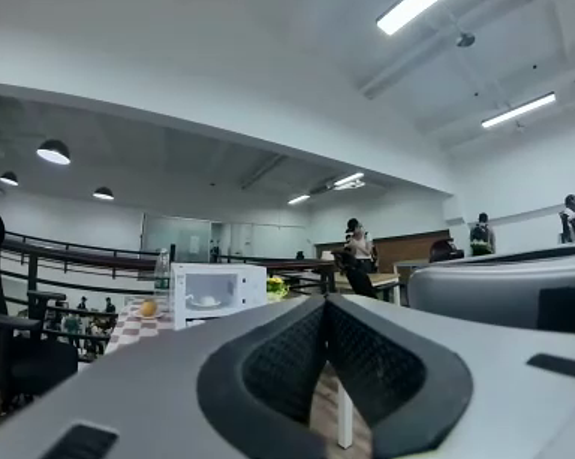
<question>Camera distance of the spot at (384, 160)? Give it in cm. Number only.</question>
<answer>291.9</answer>
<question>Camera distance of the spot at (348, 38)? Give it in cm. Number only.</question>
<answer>212.3</answer>
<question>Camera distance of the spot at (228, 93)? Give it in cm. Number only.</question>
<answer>191.2</answer>
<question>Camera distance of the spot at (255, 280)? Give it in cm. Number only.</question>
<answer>117.2</answer>
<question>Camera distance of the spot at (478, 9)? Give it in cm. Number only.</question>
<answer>119.9</answer>
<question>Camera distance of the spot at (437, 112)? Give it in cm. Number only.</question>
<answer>320.1</answer>
